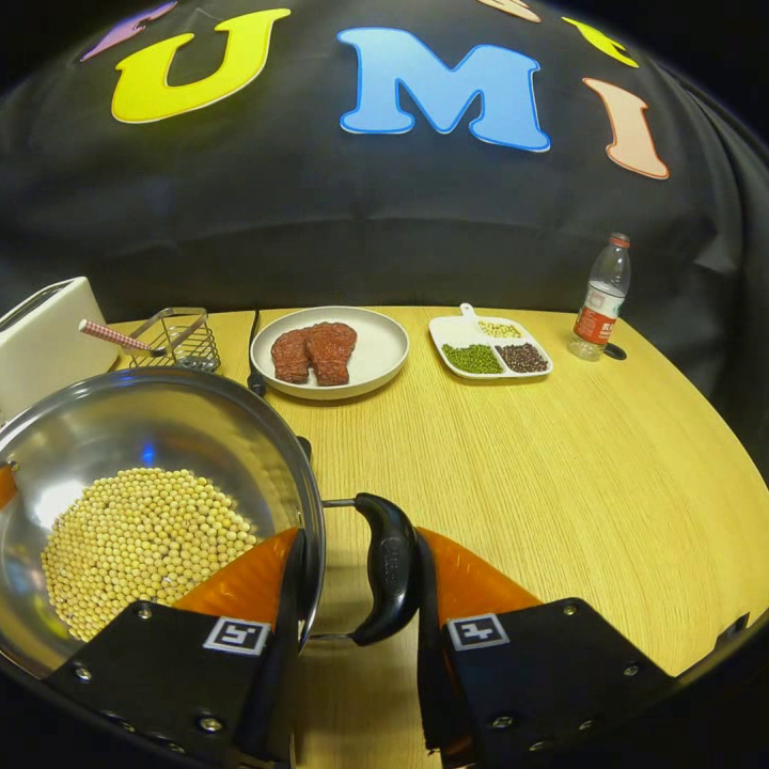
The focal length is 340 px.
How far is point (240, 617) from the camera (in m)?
0.07
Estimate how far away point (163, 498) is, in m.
0.21
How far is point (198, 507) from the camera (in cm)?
20.4
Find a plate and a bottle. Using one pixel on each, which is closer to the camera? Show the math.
Plate: at (383, 340), depth ≈ 48.2 cm
Bottle: at (611, 273), depth ≈ 36.3 cm
Compare the depths: 36.3 < 48.2
Closer to the camera: bottle
